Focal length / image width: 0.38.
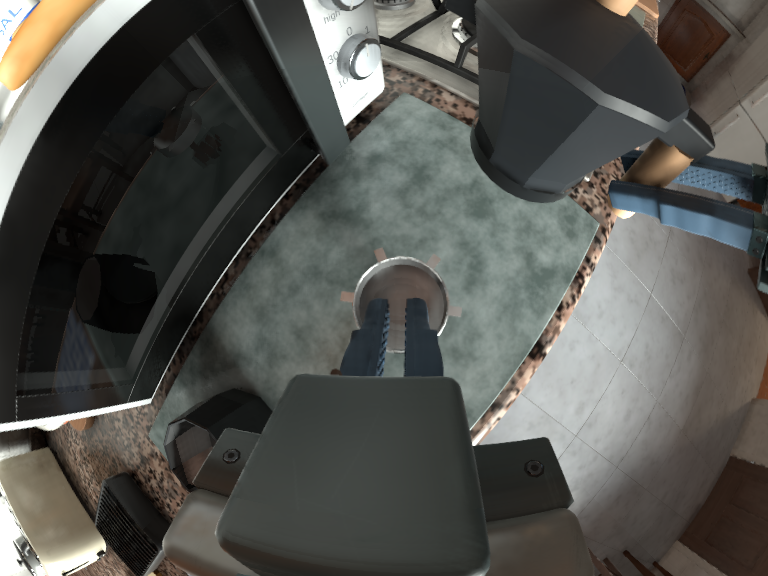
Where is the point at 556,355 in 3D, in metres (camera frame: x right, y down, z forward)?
(0.738, 0.289, 1.065)

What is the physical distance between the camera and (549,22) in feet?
0.186

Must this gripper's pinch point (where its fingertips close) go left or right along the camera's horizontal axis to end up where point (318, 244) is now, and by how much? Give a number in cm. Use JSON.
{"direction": "left", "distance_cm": 6.8}

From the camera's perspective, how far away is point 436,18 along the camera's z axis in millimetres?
288

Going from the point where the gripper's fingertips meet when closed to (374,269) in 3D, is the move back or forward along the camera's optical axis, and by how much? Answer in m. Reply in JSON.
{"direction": "forward", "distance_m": 0.024}

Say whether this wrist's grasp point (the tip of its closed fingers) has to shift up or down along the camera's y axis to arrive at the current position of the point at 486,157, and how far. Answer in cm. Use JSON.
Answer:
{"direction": "up", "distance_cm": 9.2}

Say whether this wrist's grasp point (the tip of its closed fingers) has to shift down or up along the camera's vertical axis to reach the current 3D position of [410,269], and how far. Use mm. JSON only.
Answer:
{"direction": "up", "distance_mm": 27}

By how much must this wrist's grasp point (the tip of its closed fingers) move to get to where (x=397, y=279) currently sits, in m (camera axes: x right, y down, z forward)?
(0.002, -0.020, 0.040)

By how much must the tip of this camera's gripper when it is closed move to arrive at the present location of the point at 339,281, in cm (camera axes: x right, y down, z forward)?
(-4.7, -1.9, 8.7)

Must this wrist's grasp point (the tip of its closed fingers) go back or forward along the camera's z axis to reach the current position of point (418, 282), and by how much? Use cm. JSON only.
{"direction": "forward", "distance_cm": 3.7}

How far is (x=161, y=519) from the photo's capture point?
0.738 ft

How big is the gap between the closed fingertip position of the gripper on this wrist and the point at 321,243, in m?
0.126

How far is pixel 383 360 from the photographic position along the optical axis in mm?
125

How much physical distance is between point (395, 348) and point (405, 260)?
0.197 ft

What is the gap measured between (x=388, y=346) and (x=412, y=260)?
6.1cm

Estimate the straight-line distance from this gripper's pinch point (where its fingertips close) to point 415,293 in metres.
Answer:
0.042

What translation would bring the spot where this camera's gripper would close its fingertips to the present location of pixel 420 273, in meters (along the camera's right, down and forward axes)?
(0.018, -0.024, 0.034)

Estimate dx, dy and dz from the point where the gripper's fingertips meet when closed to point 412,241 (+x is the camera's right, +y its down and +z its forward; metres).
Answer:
(0.017, -0.055, 0.086)

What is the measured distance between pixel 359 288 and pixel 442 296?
0.057m

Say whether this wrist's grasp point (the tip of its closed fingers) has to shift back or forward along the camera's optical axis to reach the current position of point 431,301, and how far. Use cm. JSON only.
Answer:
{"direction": "forward", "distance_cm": 3.5}
